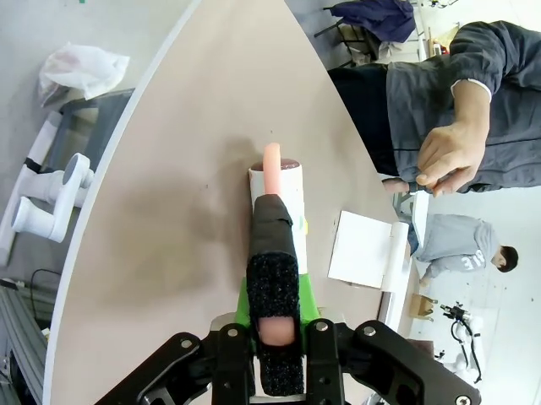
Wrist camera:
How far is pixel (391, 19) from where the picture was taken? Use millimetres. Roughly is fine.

1974

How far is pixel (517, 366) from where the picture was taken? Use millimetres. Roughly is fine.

2603

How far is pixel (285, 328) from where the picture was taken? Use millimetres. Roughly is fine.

109

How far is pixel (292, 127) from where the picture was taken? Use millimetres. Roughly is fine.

312

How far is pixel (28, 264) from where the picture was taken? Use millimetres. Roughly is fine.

716

